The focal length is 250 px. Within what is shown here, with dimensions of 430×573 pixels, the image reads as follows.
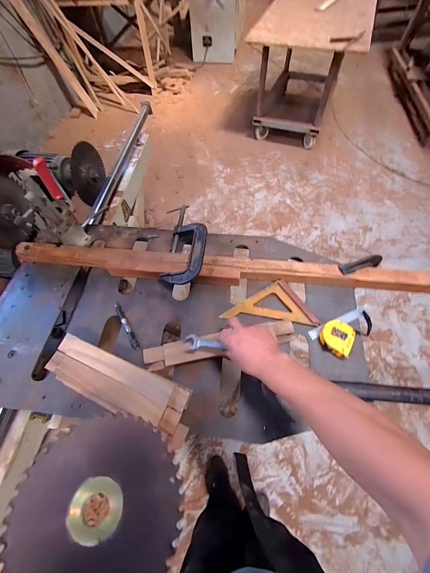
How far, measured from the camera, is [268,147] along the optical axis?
218.7cm

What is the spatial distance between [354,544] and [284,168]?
2.260m

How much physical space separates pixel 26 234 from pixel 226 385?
0.683m

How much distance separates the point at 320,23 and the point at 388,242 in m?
1.461

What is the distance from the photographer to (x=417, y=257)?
157.1cm

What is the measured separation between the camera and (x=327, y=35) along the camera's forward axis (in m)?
1.532

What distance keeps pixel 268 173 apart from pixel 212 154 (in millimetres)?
539

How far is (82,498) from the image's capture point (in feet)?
1.143

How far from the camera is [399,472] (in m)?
0.243

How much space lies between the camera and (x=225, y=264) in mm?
630

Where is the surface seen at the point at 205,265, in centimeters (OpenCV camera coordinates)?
(-2.3, -5.3, 62.5)

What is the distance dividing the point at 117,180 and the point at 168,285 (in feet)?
2.075

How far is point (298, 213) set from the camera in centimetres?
179.5

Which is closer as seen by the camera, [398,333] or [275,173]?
[398,333]

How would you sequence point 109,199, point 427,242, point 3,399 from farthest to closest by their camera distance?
point 427,242
point 109,199
point 3,399

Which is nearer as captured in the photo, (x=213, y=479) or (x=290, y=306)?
(x=290, y=306)

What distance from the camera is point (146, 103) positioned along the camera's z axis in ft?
4.005

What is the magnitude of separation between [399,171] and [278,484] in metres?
2.311

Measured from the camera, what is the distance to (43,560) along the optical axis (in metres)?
0.314

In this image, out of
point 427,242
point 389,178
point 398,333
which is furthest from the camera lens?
point 389,178

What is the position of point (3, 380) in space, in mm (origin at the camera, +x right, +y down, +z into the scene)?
(-459, 205, 538)

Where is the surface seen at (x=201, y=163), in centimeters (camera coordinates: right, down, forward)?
(-11.7, -105.7, 212.1)

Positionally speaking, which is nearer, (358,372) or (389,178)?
(358,372)
